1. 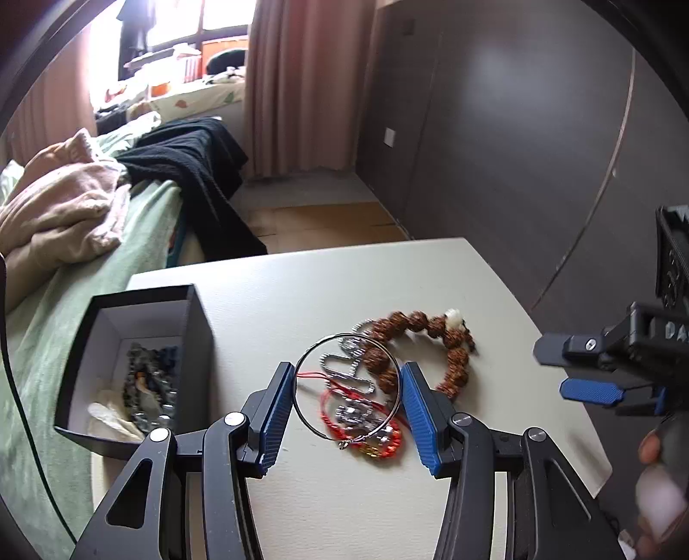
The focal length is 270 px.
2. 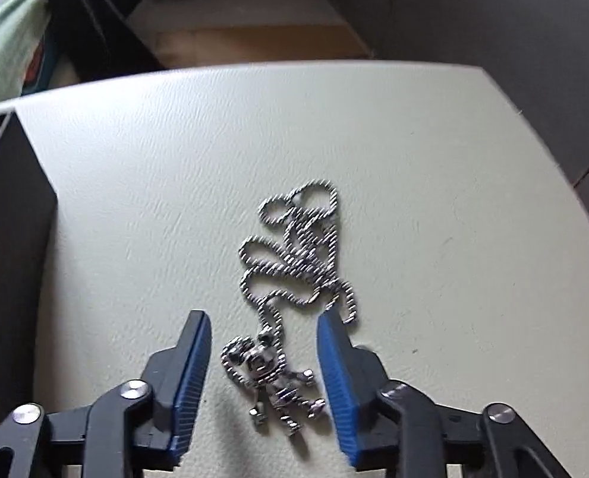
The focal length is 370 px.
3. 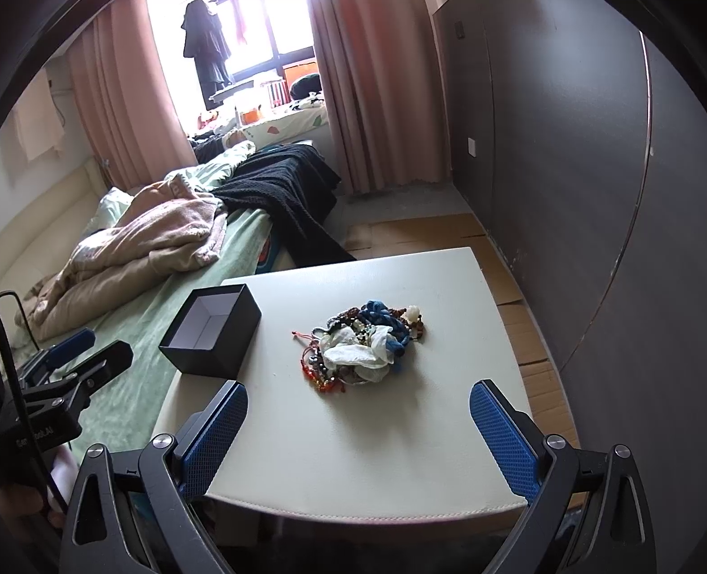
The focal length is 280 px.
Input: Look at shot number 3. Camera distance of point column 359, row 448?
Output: approx. 220 mm
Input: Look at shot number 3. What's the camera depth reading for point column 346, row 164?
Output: approx. 1550 mm
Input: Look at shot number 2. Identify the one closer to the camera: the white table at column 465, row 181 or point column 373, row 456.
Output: point column 373, row 456
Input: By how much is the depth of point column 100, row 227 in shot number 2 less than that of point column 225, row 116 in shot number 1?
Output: 955 mm
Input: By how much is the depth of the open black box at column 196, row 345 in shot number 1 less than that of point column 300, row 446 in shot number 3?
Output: 75 mm
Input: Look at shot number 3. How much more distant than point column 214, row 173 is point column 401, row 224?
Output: approx. 296 mm
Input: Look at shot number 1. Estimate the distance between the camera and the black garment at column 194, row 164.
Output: approx. 525 mm
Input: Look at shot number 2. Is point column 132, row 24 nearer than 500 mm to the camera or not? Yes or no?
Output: no
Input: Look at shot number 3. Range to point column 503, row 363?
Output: approx. 247 mm
